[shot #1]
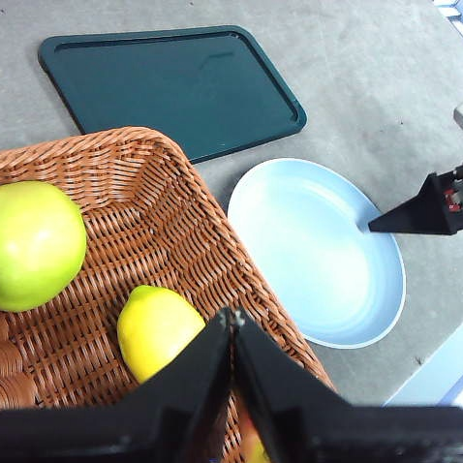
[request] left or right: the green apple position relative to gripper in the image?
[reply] left
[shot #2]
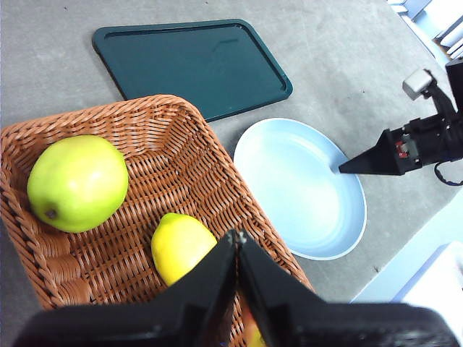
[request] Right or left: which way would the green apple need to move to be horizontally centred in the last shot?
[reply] right
